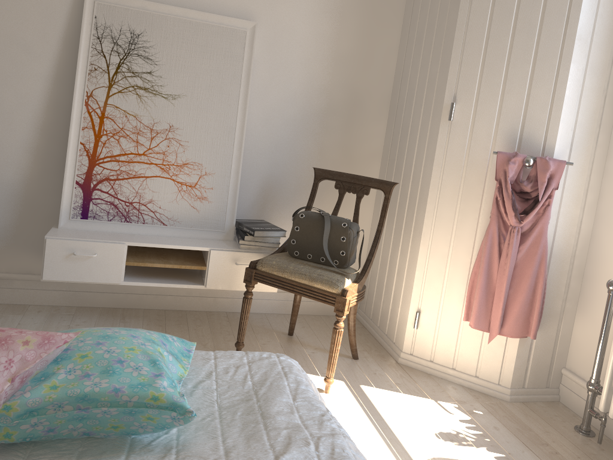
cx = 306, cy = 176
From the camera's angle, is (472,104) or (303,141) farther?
(303,141)

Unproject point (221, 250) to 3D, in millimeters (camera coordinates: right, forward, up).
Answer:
(-418, 2610, -365)

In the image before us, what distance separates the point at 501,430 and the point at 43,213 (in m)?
2.34

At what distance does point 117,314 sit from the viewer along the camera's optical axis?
2.74m

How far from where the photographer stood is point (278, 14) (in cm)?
286

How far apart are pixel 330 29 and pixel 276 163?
81 centimetres

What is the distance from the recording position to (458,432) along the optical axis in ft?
6.80

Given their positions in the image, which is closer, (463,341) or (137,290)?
(463,341)

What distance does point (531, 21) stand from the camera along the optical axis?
2333 mm

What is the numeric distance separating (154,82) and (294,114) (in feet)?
2.52

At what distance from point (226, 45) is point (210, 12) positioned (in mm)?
190

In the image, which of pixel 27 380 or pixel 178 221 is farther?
pixel 178 221

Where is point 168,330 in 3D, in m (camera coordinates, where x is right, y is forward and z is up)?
(-0.69, 2.64, -0.77)

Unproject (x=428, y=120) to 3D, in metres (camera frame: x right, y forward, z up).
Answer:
(0.61, 2.65, 0.28)

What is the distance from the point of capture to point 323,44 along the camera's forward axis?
9.68 ft

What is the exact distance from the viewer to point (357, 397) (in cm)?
224

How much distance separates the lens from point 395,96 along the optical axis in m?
3.05

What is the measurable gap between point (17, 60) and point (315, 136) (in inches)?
61.2

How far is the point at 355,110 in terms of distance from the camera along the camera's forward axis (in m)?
3.05

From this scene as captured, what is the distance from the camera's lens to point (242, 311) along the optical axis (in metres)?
2.44

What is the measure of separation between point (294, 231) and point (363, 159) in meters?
0.84

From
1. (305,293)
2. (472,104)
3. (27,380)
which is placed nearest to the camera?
(27,380)

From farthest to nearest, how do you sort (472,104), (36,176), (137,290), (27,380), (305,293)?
(137,290)
(36,176)
(472,104)
(305,293)
(27,380)
